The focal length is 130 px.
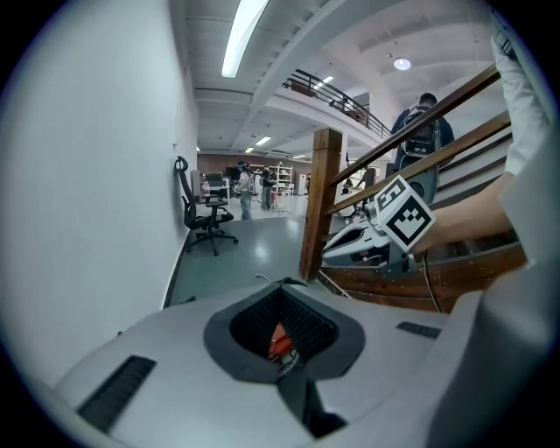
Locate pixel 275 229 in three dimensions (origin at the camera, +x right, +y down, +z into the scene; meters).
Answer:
(-0.081, 0.139, 2.445)

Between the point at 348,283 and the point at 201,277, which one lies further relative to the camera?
the point at 201,277

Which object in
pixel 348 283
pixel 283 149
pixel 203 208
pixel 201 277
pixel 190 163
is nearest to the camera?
pixel 348 283

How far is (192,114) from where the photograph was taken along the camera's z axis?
1.80 m

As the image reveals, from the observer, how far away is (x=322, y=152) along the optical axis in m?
0.85

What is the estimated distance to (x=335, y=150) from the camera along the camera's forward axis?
0.83 meters

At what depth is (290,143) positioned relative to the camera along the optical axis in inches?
177.79

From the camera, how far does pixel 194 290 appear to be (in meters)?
0.97

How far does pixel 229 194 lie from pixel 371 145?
5.92 m

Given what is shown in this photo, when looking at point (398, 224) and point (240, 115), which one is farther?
point (240, 115)

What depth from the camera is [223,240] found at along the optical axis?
1896 mm

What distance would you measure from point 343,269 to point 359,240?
36.55 inches

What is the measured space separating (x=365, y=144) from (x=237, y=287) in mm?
5261

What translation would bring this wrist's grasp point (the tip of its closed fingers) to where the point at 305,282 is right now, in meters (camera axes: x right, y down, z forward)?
(0.245, 0.526, 1.088)

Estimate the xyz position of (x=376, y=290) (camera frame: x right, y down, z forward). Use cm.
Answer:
(64.4, 45.1, 70.6)

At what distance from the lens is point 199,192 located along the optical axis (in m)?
2.31

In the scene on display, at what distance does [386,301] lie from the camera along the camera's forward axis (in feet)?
2.08

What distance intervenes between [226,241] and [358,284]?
5.657 ft

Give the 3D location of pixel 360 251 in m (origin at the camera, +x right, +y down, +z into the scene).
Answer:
(0.130, 0.048, 0.193)

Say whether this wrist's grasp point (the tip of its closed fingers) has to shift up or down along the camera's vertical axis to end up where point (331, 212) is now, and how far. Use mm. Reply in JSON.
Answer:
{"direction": "up", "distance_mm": 127}

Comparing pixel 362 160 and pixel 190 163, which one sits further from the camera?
pixel 190 163

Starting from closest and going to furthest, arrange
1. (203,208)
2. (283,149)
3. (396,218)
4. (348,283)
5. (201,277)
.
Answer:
1. (396,218)
2. (348,283)
3. (201,277)
4. (203,208)
5. (283,149)

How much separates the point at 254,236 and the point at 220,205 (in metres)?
0.85

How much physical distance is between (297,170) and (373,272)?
546.7 centimetres

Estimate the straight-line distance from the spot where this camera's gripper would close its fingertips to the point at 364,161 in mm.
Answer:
818

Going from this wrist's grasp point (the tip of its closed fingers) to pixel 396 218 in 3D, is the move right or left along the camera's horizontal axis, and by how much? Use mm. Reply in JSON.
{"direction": "right", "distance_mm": 145}

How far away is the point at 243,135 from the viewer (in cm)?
400.2
